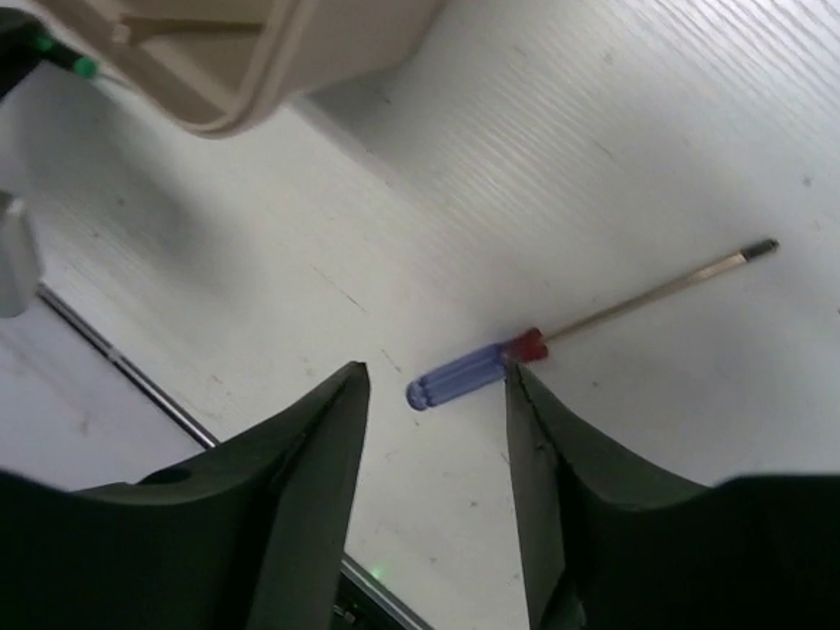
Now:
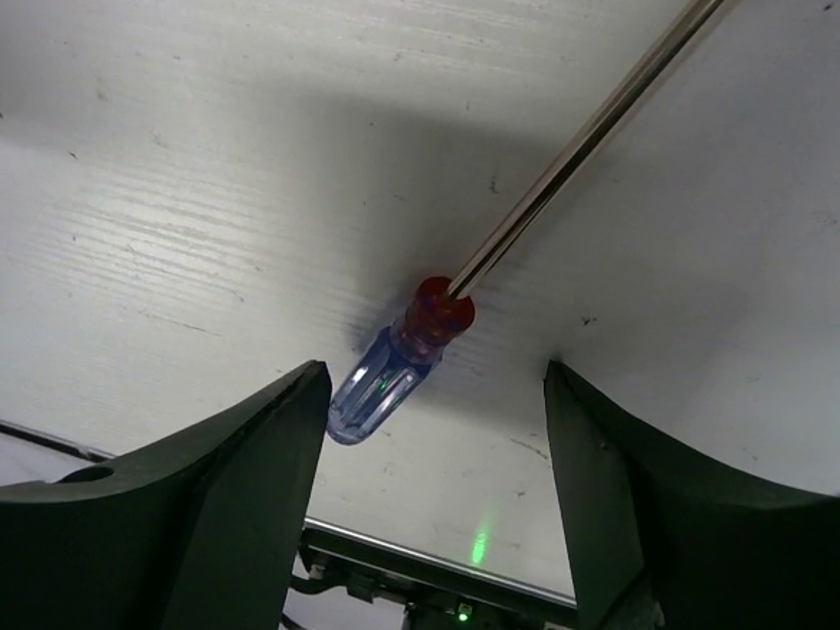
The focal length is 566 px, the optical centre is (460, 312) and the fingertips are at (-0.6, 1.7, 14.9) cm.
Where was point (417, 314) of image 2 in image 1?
[518, 342]
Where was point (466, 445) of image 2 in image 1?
[463, 448]
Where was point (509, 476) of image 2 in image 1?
[476, 485]
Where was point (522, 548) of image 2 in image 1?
[436, 564]
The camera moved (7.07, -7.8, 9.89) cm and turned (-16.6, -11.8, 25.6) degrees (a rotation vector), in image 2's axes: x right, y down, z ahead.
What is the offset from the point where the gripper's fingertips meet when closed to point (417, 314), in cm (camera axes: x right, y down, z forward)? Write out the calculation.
In image 1: (518, 342)
Lens distortion: small
Corrected for the turn = (518, 342) rotated by (16.6, 11.8, -25.6) degrees = (611, 120)
Shift in x = 611 - 417 = 194 px
Pixels from centre = 611 - 460 = 151 px
Depth = (focal length · move right - pixels from centre · move ahead) / shift = (566 · 7.07 - 151 · 9.89) / 194 = (4001.62 - 1493.39) / 194 = 2508.23 / 194 = 12.9 cm
Right of the camera = (x - centre x) · depth / focal length = (417 - 460) · 12.9 / 566 = -1.0 cm
Down from the camera = (y - centre y) · depth / focal length = (314 - 312) · 12.9 / 566 = 0.0 cm
Offset = (right, down, depth) - fingertips = (-1.0, 0.0, 12.9) - (-0.6, 1.7, 14.9) = (-0.4, -1.7, -2.0) cm
Between the fingers? no
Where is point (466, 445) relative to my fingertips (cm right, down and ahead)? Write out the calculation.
In image 1: (463, 448)
Lens distortion: small
Corrected for the turn = (463, 448) rotated by (16.6, 11.8, -25.6) degrees = (600, 247)
Shift in y = 247 - 445 = -198 px
Pixels from centre = 247 - 312 = -65 px
Depth = (focal length · move down - pixels from centre · move ahead) / shift = (566 · (-7.8) - (-65) · 9.89) / (-198) = (-4414.8 - (-642.85)) / (-198) = -3771.95 / (-198) = 19.1 cm
Right of the camera = (x - centre x) · depth / focal length = (466 - 460) · 19.1 / 566 = 0.2 cm
Down from the camera = (y - centre y) · depth / focal length = (445 - 312) · 19.1 / 566 = 4.5 cm
Offset = (right, down, depth) - fingertips = (0.2, 4.5, 19.1) - (-0.6, 1.7, 14.9) = (0.8, 2.8, 4.2) cm
Between the fingers? no
